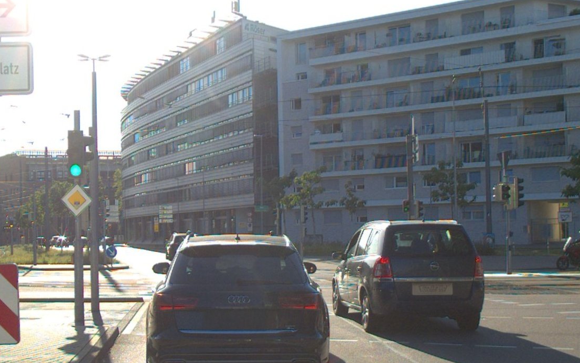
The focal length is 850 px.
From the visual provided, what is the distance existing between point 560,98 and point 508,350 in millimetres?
68941

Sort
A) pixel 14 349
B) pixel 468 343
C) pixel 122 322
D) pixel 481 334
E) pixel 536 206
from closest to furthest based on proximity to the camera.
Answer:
pixel 14 349, pixel 468 343, pixel 481 334, pixel 122 322, pixel 536 206

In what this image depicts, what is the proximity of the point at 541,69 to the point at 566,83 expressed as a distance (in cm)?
313

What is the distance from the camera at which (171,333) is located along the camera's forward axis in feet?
24.4

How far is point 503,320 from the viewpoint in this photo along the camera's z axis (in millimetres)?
14094

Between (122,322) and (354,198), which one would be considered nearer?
(122,322)

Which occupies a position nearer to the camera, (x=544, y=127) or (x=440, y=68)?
(x=544, y=127)

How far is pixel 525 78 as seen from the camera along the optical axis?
77.4m

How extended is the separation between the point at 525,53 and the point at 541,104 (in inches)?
186

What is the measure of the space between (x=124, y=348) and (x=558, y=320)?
724 cm

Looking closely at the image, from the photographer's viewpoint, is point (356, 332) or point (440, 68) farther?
point (440, 68)

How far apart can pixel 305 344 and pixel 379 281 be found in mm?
4652

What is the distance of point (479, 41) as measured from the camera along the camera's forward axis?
79570mm

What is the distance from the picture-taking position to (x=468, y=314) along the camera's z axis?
11887mm

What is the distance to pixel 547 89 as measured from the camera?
74.6m

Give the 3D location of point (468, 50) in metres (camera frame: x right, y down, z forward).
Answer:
(16.66, -11.62, 80.82)

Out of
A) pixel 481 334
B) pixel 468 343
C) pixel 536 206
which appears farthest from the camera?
pixel 536 206

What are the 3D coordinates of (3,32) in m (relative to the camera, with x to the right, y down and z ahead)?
(-3.15, -1.56, 9.26)

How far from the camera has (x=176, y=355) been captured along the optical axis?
24.2 ft

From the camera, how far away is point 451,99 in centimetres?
7956

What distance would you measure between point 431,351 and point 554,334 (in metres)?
2.61

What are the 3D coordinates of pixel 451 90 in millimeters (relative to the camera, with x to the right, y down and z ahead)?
(14861, -7948, 79464)

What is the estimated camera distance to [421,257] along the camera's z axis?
11.9 m
